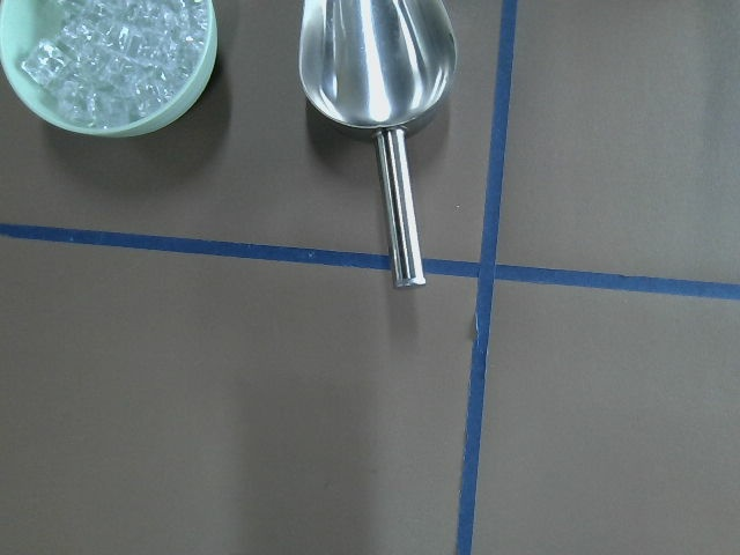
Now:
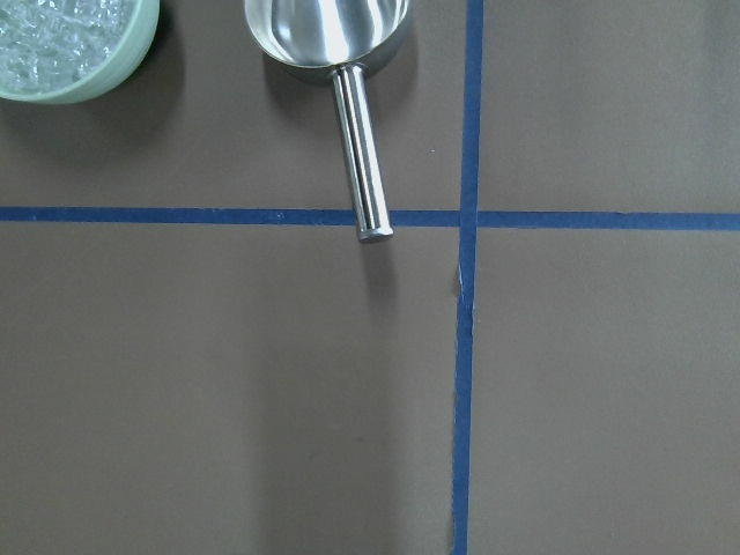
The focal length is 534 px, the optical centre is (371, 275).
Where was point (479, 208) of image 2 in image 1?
[497, 262]
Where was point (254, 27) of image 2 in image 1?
[307, 83]
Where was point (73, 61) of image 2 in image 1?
[133, 100]
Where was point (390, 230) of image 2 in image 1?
[423, 280]
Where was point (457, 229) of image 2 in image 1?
[476, 280]
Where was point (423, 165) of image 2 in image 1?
[448, 219]
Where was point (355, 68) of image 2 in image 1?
[398, 131]
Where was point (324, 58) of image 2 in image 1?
[369, 117]
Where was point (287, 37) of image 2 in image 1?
[335, 94]
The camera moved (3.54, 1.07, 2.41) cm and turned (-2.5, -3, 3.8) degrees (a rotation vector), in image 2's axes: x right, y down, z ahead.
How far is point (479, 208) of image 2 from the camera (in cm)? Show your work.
In image 1: (497, 262)
Lens distortion: small
Without the rotation = (497, 262) rotated by (2.5, 3, -3.8) degrees = (525, 229)
Disparity in x = 525 − 479 = 46 px
Pixels from centre = 525 − 371 = 154 px
Depth = (focal length × move right − pixels from centre × move ahead) / disparity = (534 × 3.54 − 154 × 2.41) / 46 = (1890.36 − 371.14) / 46 = 1519.22 / 46 = 33.0 cm
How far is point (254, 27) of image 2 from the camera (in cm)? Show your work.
In image 1: (307, 83)
Lens distortion: small
Without the rotation = (307, 83) rotated by (2.5, 3, -3.8) degrees = (321, 61)
Disparity in x = 321 − 254 = 67 px
Pixels from centre = 321 − 371 = -50 px
Depth = (focal length × move right − pixels from centre × move ahead) / disparity = (534 × 3.54 − (-50) × 2.41) / 67 = (1890.36 − (-120.5)) / 67 = 2010.86 / 67 = 30.0 cm
